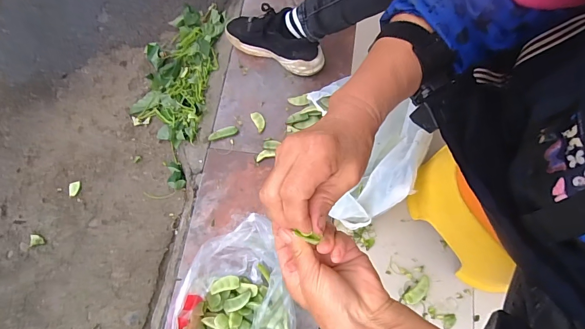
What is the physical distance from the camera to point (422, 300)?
0.637 metres

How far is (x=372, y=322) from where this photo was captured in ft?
0.889

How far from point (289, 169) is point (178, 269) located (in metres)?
0.542

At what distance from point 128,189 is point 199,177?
8.21 inches

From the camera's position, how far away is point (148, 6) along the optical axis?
1.042 metres

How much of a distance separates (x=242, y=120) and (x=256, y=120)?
0.035 metres

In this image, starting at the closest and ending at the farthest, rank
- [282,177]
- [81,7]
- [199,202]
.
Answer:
[282,177] → [199,202] → [81,7]

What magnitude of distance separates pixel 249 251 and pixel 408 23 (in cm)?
49.9

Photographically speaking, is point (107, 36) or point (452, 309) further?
point (107, 36)

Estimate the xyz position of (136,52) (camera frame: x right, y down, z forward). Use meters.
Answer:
(-0.451, -0.325, 0.993)

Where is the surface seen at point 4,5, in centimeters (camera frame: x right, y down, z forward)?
(-87.6, -48.3, 104.7)

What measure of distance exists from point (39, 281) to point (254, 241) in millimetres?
529

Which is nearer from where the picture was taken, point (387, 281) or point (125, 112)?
point (387, 281)

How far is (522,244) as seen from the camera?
348mm

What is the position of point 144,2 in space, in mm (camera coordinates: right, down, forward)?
(-451, -492, 1045)

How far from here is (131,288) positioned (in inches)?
30.49

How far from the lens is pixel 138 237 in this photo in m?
0.814

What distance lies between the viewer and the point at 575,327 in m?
0.303

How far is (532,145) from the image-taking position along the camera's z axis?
0.326 m

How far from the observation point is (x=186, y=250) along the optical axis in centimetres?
71.4

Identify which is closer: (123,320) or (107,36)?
(123,320)

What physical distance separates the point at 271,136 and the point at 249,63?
210 mm

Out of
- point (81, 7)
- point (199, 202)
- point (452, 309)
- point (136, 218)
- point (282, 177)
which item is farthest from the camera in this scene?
point (81, 7)
